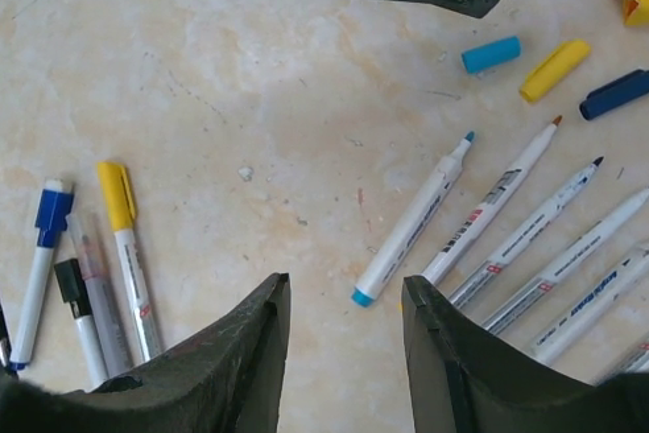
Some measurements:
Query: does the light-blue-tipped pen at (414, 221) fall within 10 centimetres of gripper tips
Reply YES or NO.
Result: NO.
